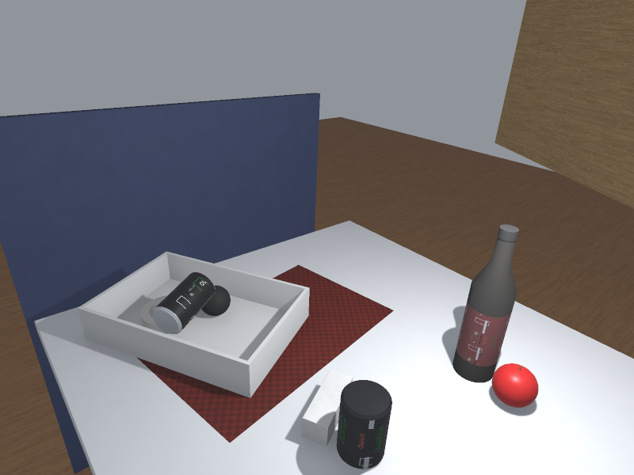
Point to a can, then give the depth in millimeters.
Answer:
(363, 423), 593 millimeters

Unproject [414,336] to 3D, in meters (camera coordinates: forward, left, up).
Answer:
(0.920, -0.209, -0.211)

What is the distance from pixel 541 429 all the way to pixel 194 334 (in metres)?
0.660

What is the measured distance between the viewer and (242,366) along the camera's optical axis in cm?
72.4

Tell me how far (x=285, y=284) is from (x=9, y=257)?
661 mm

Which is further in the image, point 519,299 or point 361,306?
point 519,299

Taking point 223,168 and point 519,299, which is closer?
point 223,168

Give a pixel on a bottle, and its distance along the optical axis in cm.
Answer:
(487, 312), 73.8 cm

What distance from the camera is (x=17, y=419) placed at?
1526mm

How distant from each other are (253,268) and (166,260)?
21.9 cm

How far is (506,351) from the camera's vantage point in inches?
34.88

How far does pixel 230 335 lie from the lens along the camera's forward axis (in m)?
0.893

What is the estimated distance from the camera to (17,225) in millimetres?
1001

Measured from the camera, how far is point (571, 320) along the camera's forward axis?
7.191 ft

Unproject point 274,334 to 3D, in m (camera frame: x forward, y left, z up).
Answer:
(0.797, 0.078, -0.179)

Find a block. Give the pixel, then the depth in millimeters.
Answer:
(325,408), 681 millimeters

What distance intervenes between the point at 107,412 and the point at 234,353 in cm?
23.5

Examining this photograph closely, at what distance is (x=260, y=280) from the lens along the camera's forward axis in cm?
96.9

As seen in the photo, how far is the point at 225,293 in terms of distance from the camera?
0.933m

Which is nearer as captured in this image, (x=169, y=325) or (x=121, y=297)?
(x=169, y=325)

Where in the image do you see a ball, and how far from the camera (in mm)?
[218,302], 915 mm
